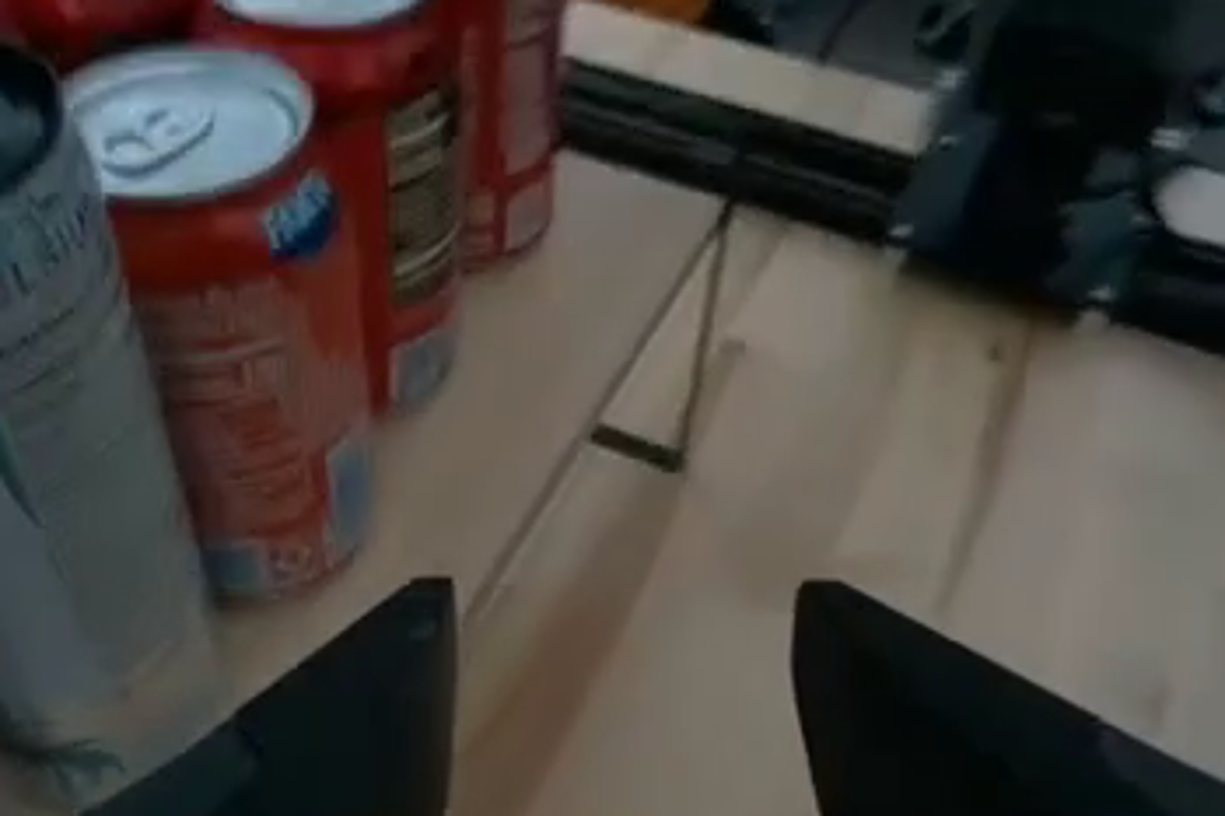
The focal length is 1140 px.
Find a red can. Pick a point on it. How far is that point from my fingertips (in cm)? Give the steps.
Where the fingertips would meet: at (634, 640), depth: about 11.0 cm
Red can: at (190, 117), depth: about 22.2 cm
Ahead = object depth - fingertip depth = 22.2 - 11.0 = 11.2 cm
Right of the fingertips: about -7.7 cm
Down from the fingertips: about -8.3 cm
Distance = sqrt(ahead^2 + right^2 + down^2) = sqrt(11.2^2 + (-7.7)^2 + (-8.3)^2) = 15.9 cm
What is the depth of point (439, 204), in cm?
29.4
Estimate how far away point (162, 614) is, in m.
0.223
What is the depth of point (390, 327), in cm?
30.9
